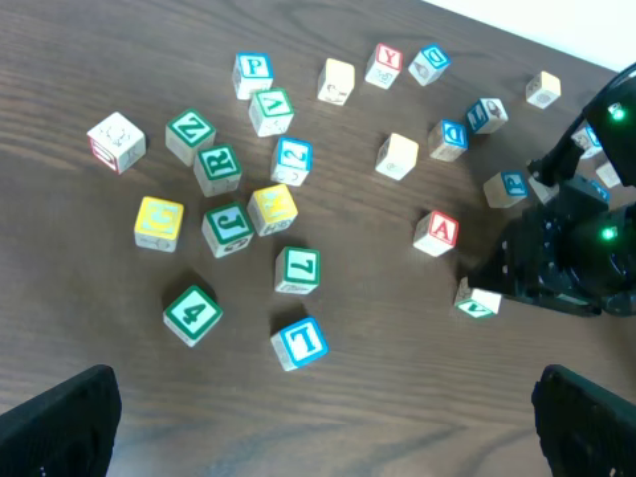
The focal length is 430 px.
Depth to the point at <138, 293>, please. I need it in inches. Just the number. 13.0
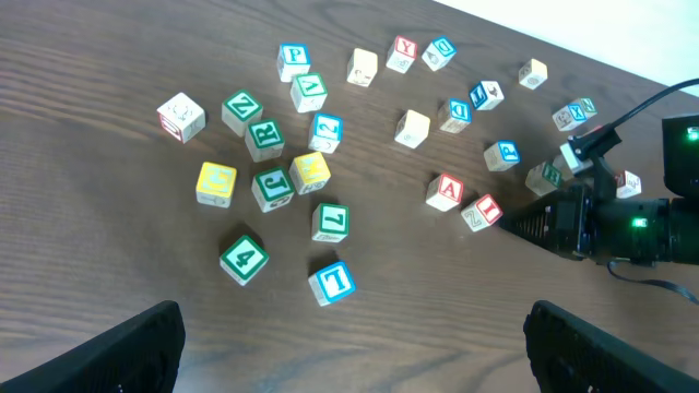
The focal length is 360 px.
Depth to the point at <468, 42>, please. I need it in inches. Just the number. 22.3
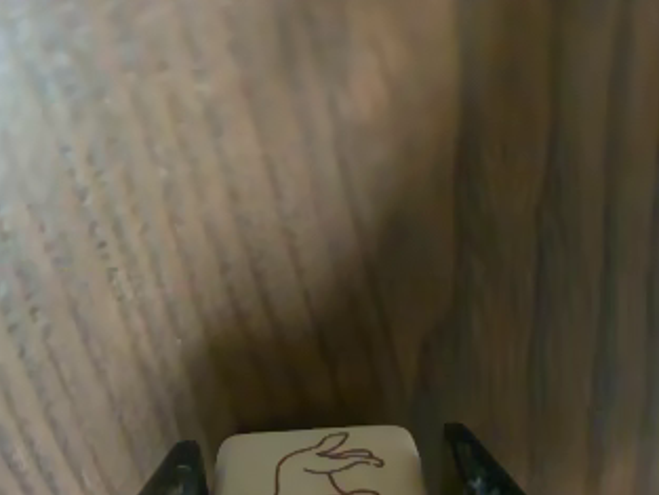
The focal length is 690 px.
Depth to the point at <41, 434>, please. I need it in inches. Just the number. 3.7
